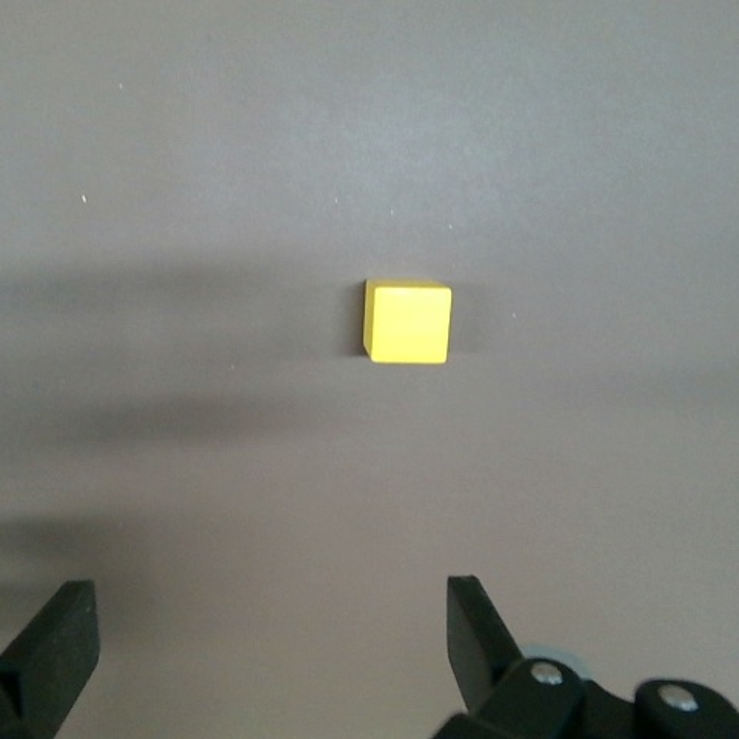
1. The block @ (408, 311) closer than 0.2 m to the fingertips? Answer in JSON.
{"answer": false}
